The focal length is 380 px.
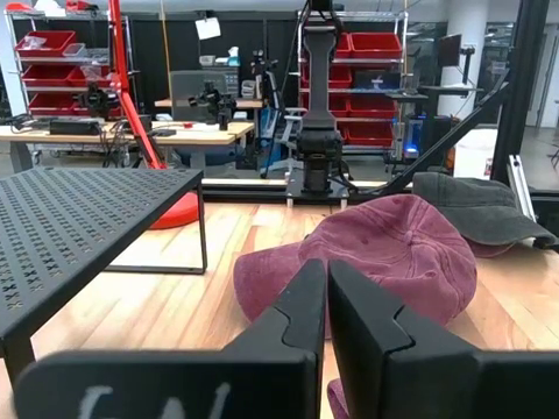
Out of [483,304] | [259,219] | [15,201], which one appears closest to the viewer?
[15,201]

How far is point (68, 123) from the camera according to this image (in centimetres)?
201.0

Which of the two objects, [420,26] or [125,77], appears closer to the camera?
[125,77]

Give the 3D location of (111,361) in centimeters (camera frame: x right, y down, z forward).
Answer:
(-1.5, 1.4, 3.5)

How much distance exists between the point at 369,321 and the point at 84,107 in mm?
2853

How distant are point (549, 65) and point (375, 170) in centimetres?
234.3

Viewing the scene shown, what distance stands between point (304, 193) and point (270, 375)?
735 mm

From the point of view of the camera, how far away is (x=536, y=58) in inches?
25.20

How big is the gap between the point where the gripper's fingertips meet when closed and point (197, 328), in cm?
31.7

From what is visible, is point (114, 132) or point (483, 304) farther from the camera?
point (114, 132)

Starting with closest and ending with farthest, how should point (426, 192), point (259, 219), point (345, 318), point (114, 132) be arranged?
point (345, 318)
point (426, 192)
point (259, 219)
point (114, 132)

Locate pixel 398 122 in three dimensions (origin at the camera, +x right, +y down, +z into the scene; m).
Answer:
(1.448, -1.049, 4.518)

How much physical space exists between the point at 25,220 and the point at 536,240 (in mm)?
666

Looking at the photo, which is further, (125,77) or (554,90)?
(554,90)

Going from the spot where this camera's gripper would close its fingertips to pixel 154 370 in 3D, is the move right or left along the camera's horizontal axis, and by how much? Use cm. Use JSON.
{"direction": "left", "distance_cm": 2.5}

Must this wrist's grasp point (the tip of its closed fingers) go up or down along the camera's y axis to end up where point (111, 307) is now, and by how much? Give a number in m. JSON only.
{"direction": "down", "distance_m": 0.091}

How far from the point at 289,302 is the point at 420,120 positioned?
478.9cm

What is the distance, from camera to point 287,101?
459.3cm

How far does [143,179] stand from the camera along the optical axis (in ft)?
1.403

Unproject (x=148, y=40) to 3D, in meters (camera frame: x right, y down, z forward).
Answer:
(-1.516, -1.964, 4.422)

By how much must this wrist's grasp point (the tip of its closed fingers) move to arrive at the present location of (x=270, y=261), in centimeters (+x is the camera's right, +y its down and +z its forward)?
(-2.3, 3.7, 30.6)

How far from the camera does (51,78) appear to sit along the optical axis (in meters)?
2.757

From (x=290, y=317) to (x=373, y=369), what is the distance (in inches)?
0.68

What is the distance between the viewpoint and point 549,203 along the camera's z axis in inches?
28.34

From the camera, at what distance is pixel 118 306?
43.1cm

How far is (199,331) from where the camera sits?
0.387m

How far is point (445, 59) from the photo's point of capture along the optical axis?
12.776ft
